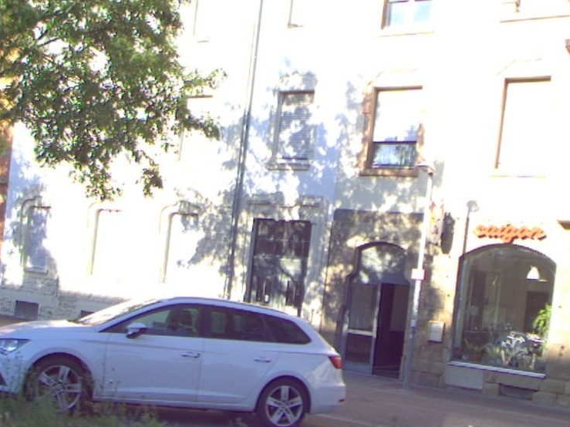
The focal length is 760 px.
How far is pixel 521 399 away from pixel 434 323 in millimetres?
2444

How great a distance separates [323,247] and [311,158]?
2267 millimetres

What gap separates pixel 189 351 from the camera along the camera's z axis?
27.7 feet

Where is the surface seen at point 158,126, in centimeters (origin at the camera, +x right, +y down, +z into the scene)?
(-214, -139, 1307)

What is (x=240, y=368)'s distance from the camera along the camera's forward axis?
8.67m

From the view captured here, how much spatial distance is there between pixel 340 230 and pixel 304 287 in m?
1.69

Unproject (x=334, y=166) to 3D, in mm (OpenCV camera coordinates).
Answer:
(1217, -1103, 19204)

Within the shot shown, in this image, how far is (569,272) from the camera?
15.8 metres

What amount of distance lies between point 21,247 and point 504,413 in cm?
1693

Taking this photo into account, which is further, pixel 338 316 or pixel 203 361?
pixel 338 316

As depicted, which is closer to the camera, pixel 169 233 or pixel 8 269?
pixel 169 233

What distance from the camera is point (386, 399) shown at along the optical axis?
13.9 metres

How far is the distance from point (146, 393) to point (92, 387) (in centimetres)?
68

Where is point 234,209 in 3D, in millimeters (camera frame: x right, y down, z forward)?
(-1360, -81, 20399)

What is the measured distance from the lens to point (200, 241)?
20808 mm

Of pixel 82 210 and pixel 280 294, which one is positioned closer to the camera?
pixel 280 294

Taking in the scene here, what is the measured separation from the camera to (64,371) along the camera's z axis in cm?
789

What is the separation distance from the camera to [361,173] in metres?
18.7

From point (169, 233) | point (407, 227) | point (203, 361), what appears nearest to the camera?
point (203, 361)

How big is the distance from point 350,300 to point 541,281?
179 inches

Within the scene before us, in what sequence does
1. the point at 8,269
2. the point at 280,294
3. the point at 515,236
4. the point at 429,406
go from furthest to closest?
1. the point at 8,269
2. the point at 280,294
3. the point at 515,236
4. the point at 429,406

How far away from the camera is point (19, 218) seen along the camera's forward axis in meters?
24.8

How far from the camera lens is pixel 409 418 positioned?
11.8 metres
